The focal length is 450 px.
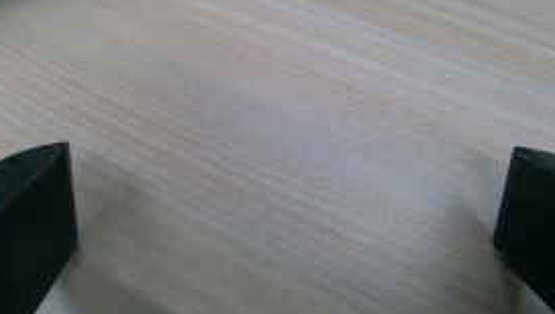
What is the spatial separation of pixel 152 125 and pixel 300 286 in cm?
5.2

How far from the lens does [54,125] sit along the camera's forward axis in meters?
0.107

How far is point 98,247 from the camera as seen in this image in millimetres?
97

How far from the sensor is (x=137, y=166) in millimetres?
105

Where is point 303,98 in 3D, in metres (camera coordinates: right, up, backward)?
(0.006, 0.015, -0.115)

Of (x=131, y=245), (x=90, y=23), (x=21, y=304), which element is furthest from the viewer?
(x=90, y=23)

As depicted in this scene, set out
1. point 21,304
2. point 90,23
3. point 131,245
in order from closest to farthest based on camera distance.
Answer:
point 21,304 → point 131,245 → point 90,23

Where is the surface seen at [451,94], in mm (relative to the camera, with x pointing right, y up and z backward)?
(45, 16, -118)

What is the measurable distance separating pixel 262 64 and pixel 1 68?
0.233ft

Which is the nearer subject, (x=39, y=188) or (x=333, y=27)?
(x=39, y=188)

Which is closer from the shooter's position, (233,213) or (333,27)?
(233,213)

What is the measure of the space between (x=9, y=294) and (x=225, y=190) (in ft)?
0.171

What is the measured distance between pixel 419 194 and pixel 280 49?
0.051 meters

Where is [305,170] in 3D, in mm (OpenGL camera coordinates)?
(6, -3, -107)

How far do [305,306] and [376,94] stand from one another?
0.056m

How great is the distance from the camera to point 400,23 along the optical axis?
0.414ft

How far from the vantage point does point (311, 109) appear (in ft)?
0.373

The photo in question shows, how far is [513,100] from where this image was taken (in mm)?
118

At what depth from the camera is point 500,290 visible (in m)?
0.100

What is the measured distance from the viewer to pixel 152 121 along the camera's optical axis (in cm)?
11.0

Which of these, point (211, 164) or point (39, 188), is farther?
point (211, 164)

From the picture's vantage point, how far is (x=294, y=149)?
10.9cm

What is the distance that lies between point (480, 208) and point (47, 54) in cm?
11.7
